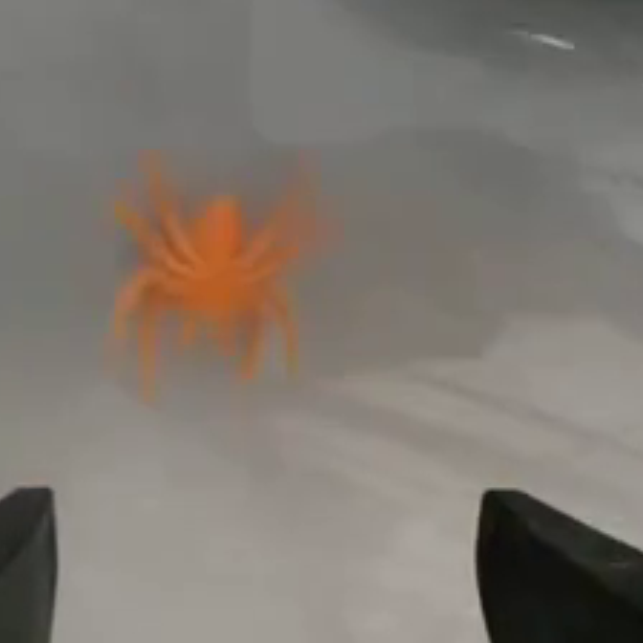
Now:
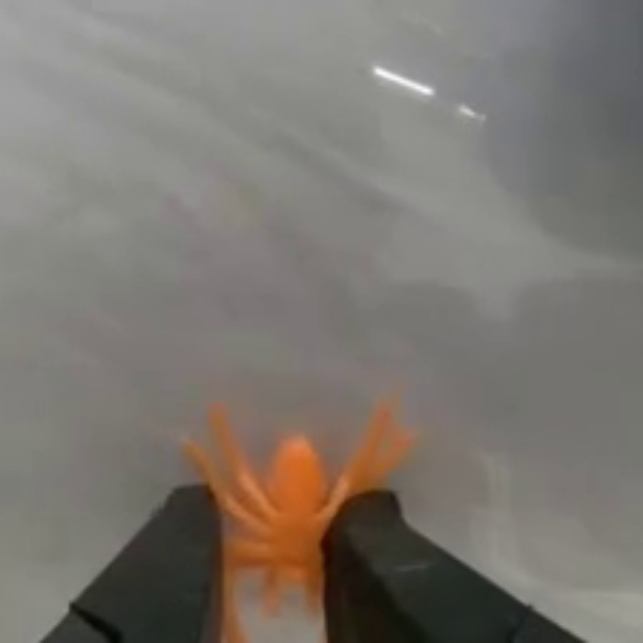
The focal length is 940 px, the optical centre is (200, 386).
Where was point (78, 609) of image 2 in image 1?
on the gripper
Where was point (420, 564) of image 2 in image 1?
on the gripper
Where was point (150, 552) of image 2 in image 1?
on the gripper
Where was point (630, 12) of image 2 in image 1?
out of view
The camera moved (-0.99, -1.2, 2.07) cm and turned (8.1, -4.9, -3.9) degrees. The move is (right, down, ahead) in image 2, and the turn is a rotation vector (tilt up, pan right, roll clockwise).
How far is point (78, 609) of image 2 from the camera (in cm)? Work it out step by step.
Same point in image 1: it moves with the camera, so can't triangulate
Depth ≈ 7.6 cm
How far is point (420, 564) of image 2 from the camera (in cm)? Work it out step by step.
Same point in image 1: it moves with the camera, so can't triangulate
Depth ≈ 8.6 cm
